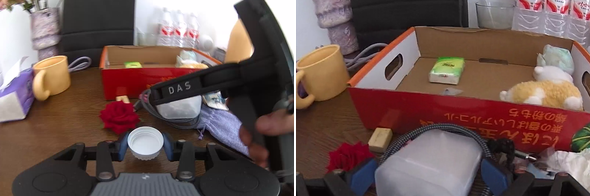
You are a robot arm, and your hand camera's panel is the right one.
the green tissue pack located at (x=446, y=69) est. width:
0.053 m.
the plush toy located at (x=544, y=92) distance to camera:
0.205 m.
the green tissue pack located at (x=446, y=69) observed depth:
0.331 m.
